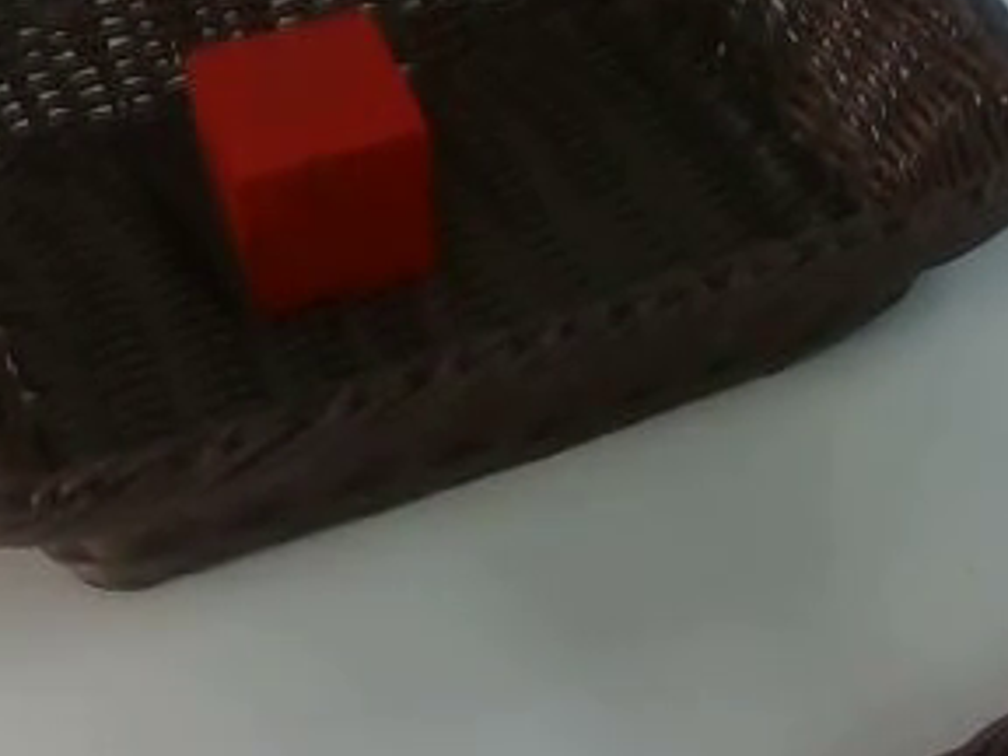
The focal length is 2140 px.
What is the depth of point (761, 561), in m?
0.52
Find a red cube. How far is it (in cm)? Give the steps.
Position in the image: (309, 162)
Opposite edges: (285, 30), (354, 291)
Size in pixels = √((354 − 285)² + (291 − 30)²) = 270 px
Physical size ≈ 6.7 cm
Depth = focal length × physical size ÷ size in pixels = 2140 × 6.7 ÷ 270 = 53.1 cm
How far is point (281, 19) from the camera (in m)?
0.59
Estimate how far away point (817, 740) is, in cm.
48.6
